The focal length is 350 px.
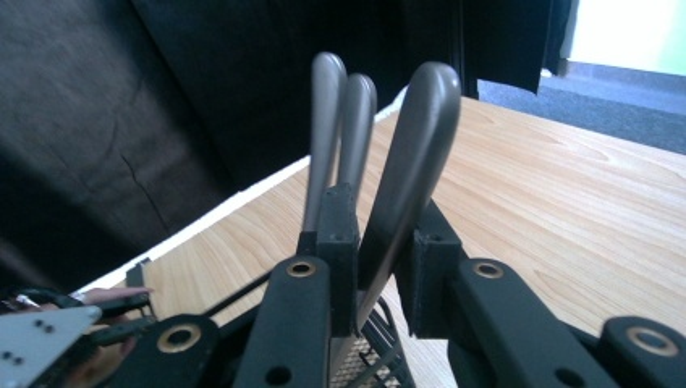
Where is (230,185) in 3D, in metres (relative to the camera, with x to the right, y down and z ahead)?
(-0.408, -0.035, 1.293)

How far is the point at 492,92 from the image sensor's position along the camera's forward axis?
1.75m

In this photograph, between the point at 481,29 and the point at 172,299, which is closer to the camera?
the point at 172,299

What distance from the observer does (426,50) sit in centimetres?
144.3

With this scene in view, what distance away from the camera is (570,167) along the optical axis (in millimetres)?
379

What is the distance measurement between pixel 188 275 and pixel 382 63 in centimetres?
122.4

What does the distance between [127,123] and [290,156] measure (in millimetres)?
556

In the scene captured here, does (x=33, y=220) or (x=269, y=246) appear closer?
(x=269, y=246)

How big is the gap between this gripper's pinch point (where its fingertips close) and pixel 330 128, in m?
0.06

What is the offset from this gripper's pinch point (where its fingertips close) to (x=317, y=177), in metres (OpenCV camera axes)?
(-0.020, -0.017, 0.055)

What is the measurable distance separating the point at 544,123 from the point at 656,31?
1439 mm

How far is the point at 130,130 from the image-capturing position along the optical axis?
1.04m

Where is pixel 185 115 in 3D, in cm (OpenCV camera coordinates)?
(-49.3, -25.0, 110.5)

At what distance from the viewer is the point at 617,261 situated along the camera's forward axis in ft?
0.94

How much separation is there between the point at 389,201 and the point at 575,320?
0.26 m

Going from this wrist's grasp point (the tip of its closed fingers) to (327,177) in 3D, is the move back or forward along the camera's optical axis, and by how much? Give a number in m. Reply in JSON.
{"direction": "forward", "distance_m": 0.054}

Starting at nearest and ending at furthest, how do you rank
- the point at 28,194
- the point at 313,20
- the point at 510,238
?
the point at 510,238, the point at 28,194, the point at 313,20

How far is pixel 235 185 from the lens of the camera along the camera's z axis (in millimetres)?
1304

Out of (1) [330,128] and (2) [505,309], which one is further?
(1) [330,128]

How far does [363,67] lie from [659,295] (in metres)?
1.25

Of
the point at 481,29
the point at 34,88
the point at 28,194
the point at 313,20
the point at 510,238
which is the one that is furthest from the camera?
the point at 481,29

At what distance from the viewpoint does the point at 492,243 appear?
33.2 centimetres

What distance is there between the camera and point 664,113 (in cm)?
130.9

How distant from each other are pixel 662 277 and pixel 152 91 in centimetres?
116.5

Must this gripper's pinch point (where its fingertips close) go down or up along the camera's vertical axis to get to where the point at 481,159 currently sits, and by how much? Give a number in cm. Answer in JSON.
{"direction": "up", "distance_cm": 5.2}

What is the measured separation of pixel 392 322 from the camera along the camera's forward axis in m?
0.29

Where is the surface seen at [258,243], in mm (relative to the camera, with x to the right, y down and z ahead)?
(-100, 58, 421)
